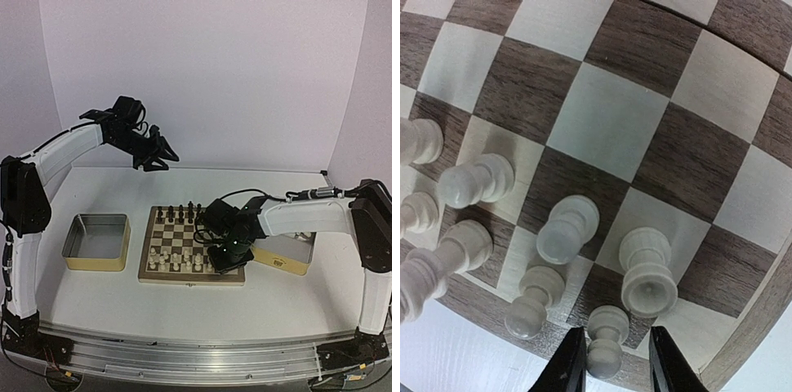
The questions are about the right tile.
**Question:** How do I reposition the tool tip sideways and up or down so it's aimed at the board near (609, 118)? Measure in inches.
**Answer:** 0.1 inches to the left, 2.8 inches up

